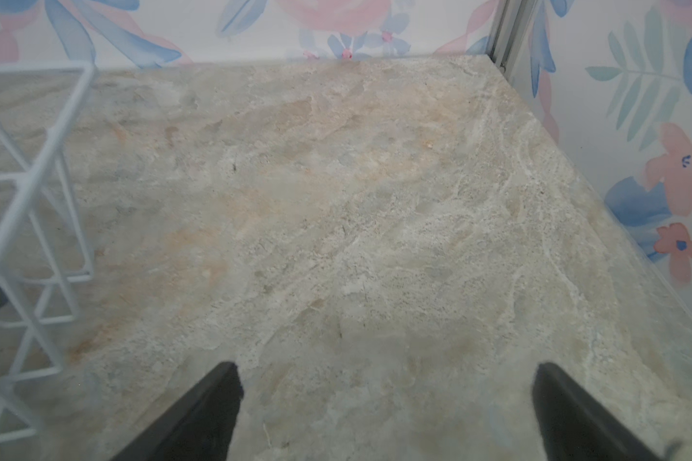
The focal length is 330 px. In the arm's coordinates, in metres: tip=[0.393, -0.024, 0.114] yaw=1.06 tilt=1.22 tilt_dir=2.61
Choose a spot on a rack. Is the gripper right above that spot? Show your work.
Rack: pixel (22, 206)
Going straight down, the gripper lands at: (371, 441)
Offset right in the picture: about -0.121 m
Offset up in the picture: about 0.044 m
Picture right, in the arm's axes = (cos(yaw), sin(yaw)) = (cos(1.06), sin(1.06)) = (0.489, 0.872)
Picture up, in the arm's axes = (-sin(yaw), cos(yaw)) = (-0.872, 0.489)
Move = offset right * picture right + offset up * picture up = -0.121 * (0.489, 0.872) + 0.044 * (-0.872, 0.489) = (-0.098, -0.084) m
Target = tip + move = (0.393, -0.024) + (-0.098, -0.084) = (0.295, -0.108) m
Distance to move = sqrt((-0.098)^2 + (-0.084)^2) = 0.129 m
Lined up (within 0.02 m)? 0.129 >= 0.02, so no
